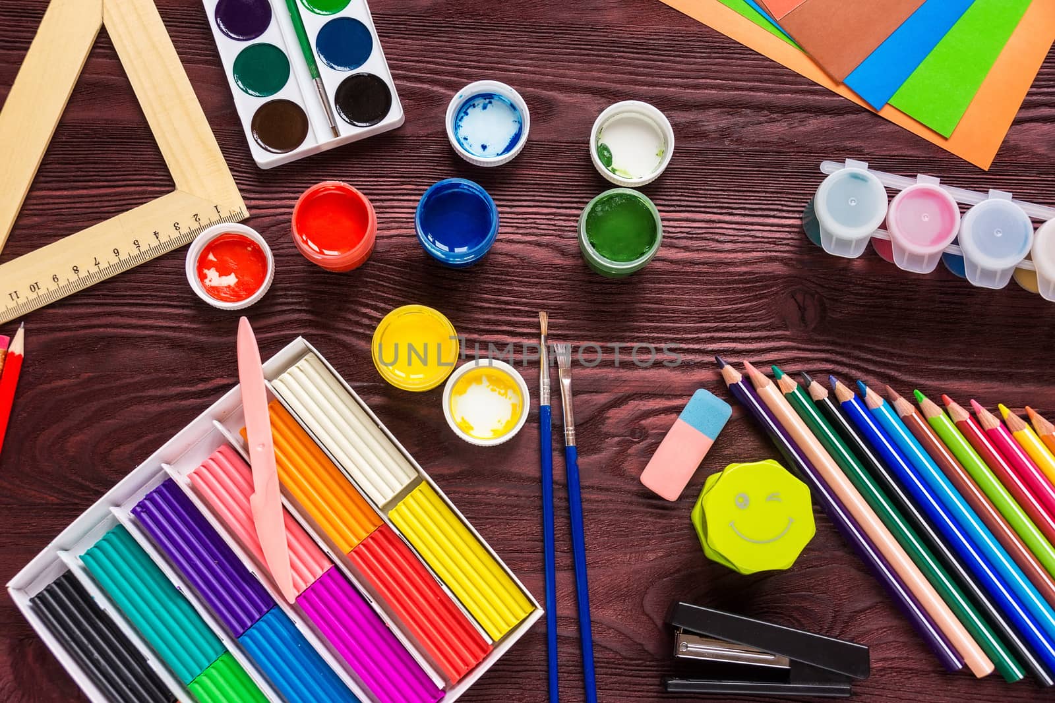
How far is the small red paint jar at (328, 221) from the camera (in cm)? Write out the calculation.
Edges: (335, 181), (335, 272)
Real size parallel to the image plane ~ 4.3 cm
Size in pixels = 272 - 181 = 91 px
Focal length ~ 1500 px
Distance = focal length * real size / size in pixels = 1500 * 4.3 / 91 = 70.9 cm
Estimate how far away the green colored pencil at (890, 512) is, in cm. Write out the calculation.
Edges: (775, 367), (1019, 681)
Real size parallel to the image plane ~ 18.6 cm
Size in pixels = sqrt((1019 - 775)**2 + (681 - 367)**2) = 398 px
Distance = focal length * real size / size in pixels = 1500 * 18.6 / 398 = 70.1 cm
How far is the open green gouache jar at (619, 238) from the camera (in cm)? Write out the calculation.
Edges: (619, 187), (619, 277)
Real size parallel to the image plane ~ 4.3 cm
Size in pixels = 277 - 187 = 90 px
Distance = focal length * real size / size in pixels = 1500 * 4.3 / 90 = 71.7 cm
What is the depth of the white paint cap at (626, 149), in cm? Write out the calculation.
Edges: (632, 100), (632, 187)
Real size parallel to the image plane ~ 4.2 cm
Size in pixels = 187 - 100 = 87 px
Distance = focal length * real size / size in pixels = 1500 * 4.2 / 87 = 72.4 cm
